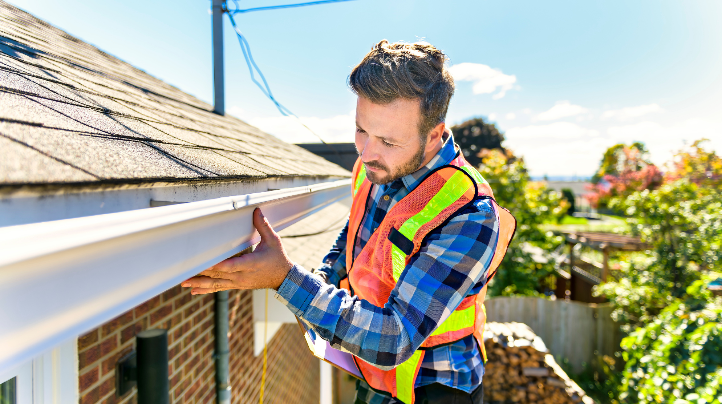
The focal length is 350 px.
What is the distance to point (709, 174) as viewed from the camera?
594 centimetres

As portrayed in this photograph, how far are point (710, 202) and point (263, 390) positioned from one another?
7.03m

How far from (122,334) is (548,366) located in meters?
5.61

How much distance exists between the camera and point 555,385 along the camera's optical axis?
499 centimetres

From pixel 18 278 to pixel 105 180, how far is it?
272mm

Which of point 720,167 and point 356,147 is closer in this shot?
point 356,147

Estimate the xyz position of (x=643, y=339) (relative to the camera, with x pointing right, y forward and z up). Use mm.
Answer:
(3819, 4715, -1867)

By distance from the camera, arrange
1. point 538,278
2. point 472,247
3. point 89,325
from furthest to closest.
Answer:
point 538,278, point 472,247, point 89,325

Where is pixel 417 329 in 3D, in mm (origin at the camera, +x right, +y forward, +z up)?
(174, 1070, -391)

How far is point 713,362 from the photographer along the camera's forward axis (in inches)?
131

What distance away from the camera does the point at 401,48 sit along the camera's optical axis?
4.58 ft

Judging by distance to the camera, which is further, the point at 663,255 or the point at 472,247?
the point at 663,255

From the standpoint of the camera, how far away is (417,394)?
4.73 ft

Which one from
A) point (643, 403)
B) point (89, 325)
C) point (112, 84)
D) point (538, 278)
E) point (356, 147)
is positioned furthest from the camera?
point (538, 278)

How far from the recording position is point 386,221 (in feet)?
4.38

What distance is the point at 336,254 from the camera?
1859 mm

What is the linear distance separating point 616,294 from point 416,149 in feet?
23.7

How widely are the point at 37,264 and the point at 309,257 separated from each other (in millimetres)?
2268

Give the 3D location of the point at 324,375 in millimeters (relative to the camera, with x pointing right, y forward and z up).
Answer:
(-543, 5176, -2584)

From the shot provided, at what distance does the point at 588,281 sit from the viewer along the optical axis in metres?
9.62

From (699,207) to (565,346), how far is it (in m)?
3.87

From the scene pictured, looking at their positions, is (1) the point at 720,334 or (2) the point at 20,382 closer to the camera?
(2) the point at 20,382

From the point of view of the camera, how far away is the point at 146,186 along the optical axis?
762 mm
